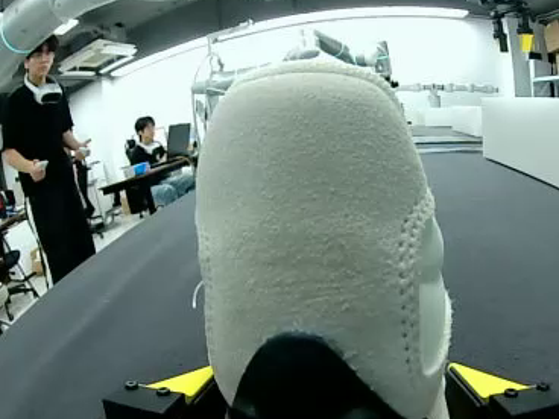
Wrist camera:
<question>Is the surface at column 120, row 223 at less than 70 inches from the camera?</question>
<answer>No.</answer>
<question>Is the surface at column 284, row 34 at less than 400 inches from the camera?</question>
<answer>Yes.</answer>
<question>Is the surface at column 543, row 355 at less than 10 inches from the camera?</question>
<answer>Yes.</answer>
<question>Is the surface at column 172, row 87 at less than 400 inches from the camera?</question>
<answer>Yes.</answer>
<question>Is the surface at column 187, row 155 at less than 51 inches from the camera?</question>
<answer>No.</answer>
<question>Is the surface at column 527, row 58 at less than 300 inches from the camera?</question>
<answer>Yes.</answer>
